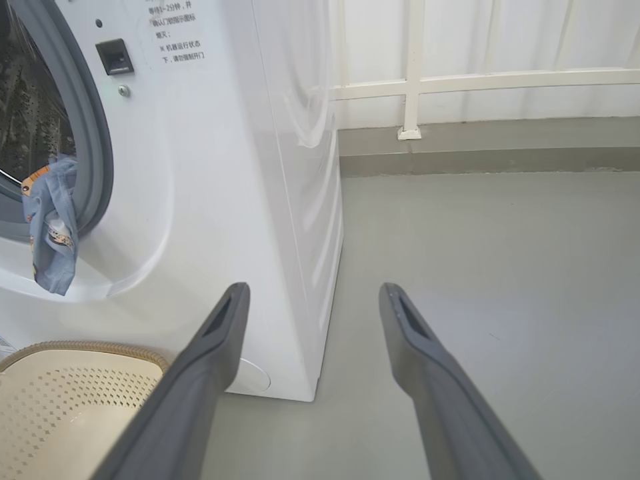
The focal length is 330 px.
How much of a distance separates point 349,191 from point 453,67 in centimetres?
41.6

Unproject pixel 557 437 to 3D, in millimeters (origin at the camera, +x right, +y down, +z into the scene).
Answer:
(278, 232, 381)

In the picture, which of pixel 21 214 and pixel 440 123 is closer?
pixel 21 214

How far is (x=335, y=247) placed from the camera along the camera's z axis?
1.901 ft

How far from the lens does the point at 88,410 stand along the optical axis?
0.472 m

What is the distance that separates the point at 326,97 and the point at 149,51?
307mm

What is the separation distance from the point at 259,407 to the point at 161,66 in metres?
0.430

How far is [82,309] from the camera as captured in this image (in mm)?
370

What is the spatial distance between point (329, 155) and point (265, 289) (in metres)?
0.271

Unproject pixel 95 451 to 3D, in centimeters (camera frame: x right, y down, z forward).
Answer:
(-31.1, 29.4, 42.3)

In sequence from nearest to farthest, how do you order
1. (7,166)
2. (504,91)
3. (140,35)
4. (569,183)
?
(140,35) → (7,166) → (569,183) → (504,91)

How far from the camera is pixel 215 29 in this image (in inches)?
6.88

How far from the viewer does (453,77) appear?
2.747 feet

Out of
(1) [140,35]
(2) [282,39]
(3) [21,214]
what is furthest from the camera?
(3) [21,214]

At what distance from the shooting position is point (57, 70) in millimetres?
214

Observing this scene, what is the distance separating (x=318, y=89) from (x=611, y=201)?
0.729m

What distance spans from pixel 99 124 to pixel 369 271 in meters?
0.502

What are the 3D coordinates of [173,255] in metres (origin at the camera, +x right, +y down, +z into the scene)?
(-0.133, 0.014, 0.289)

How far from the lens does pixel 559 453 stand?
368mm

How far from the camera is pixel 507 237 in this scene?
671 millimetres

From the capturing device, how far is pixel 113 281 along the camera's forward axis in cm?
34.7

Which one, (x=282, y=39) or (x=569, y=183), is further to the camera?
(x=569, y=183)
